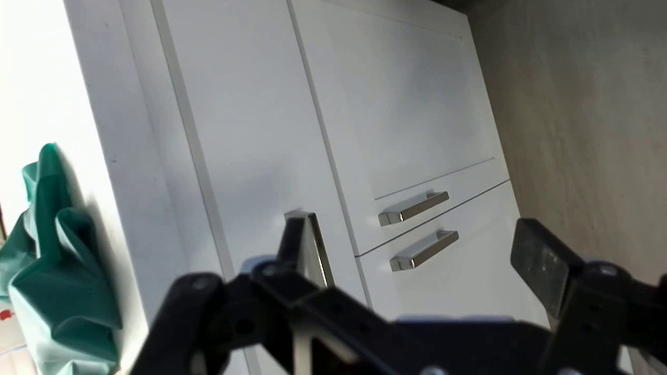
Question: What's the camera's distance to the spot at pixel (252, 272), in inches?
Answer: 4.5 inches

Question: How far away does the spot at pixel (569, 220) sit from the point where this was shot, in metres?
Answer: 0.936 metres

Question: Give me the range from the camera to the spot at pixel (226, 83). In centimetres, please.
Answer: 37.8 centimetres

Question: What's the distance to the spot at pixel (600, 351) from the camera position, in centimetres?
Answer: 7.5 centimetres

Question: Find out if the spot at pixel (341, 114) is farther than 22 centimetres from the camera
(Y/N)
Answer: Y

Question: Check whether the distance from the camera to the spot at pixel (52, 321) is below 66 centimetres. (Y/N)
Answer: Y

